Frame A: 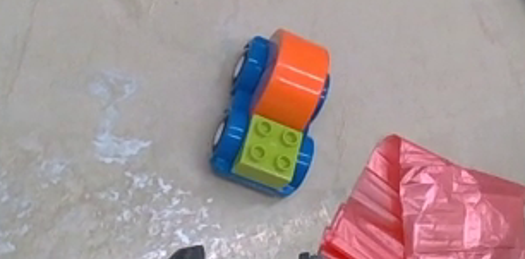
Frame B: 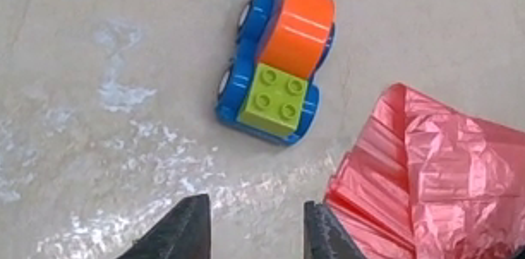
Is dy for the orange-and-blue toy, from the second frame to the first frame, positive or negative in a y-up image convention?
negative

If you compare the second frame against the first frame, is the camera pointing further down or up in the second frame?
down

